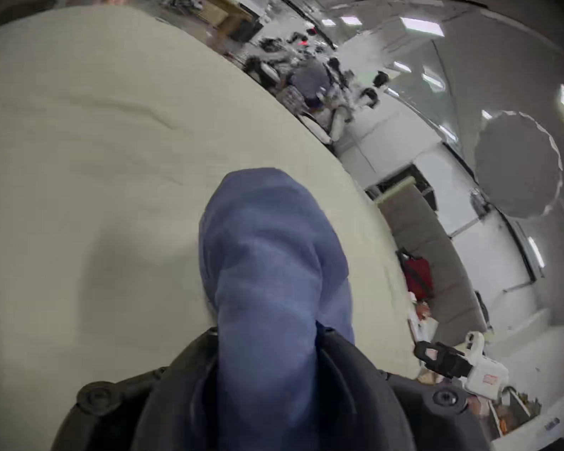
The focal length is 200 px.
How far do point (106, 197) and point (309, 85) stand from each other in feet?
10.15

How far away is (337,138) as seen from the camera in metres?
2.58

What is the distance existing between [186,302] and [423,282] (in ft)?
3.75

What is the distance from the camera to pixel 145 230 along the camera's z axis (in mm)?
132

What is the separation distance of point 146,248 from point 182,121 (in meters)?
0.20

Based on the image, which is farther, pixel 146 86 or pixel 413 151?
pixel 413 151

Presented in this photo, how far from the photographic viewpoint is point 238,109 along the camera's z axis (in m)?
0.42

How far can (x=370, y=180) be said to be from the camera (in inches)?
114.20

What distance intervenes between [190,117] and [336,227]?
37.7 cm

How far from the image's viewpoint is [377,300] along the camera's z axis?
44.5 centimetres

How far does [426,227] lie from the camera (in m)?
1.09

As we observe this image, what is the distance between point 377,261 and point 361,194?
1.996 ft

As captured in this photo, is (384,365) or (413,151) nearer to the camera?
(384,365)

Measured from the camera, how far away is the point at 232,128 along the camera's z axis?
33.8 centimetres

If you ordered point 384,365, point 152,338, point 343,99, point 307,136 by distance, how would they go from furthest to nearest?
point 343,99 → point 307,136 → point 384,365 → point 152,338

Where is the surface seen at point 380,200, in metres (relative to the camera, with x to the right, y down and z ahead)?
(0.764, -0.199, 1.451)

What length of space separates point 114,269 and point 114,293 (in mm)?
16

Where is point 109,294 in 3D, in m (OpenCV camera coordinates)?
(-0.108, 0.043, 0.091)

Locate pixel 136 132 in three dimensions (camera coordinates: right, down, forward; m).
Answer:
(-0.155, -0.103, 0.167)

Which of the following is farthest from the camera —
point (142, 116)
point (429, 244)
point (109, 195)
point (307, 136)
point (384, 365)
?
point (429, 244)

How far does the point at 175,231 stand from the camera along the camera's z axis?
154 millimetres

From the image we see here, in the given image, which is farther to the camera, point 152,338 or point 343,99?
point 343,99

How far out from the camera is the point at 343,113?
2.30 metres
